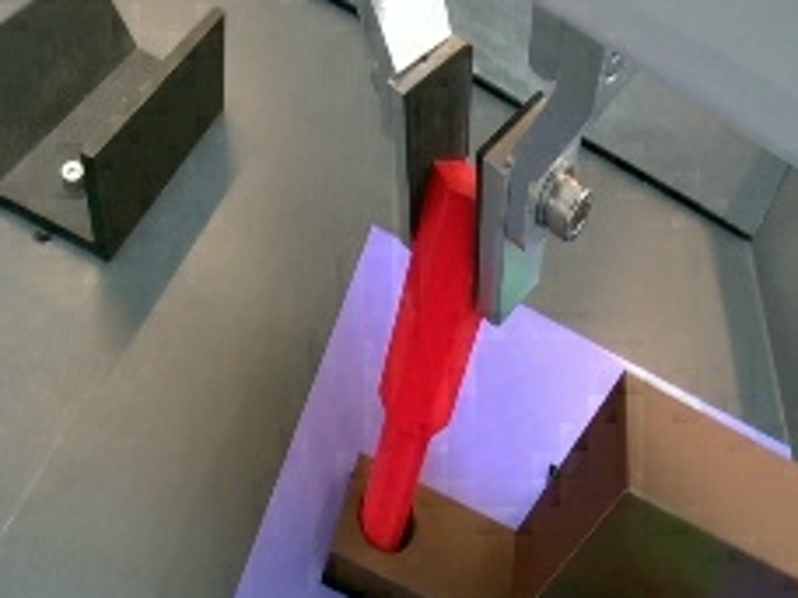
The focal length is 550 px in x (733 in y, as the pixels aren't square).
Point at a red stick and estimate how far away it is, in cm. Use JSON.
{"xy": [435, 326], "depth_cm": 14.7}
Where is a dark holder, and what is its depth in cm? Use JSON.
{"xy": [75, 89], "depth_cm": 29.9}
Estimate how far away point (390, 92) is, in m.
0.124
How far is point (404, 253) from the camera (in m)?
0.257
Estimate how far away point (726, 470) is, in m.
0.137
